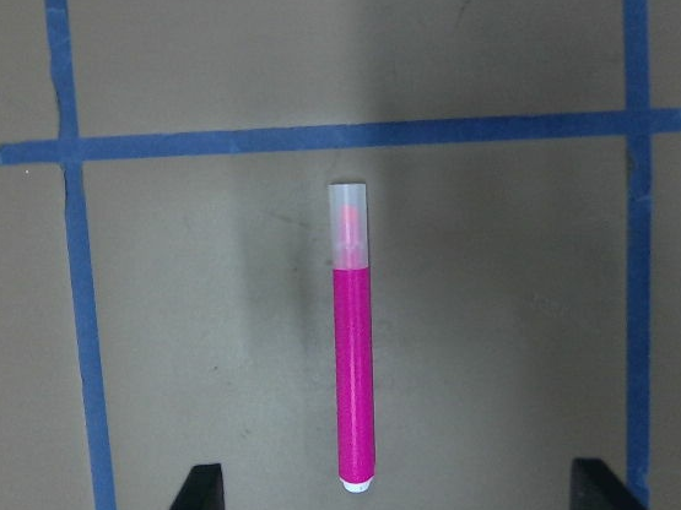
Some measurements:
checking depth order, the spot at pixel <57, 131> or the spot at pixel <199, 493> nearer the camera?
Answer:
the spot at pixel <199, 493>
Guess how far the spot at pixel <0, 161> is from the lens.
Answer:
241 millimeters
Let me know the depth of the spot at pixel <53, 248>.
Answer:
245 millimeters
Checking: how far is the spot at pixel <93, 457> from my camera right now?
Answer:
254 millimeters
Estimate the camera's range to the spot at pixel <109, 186>.
Answer:
242 millimeters
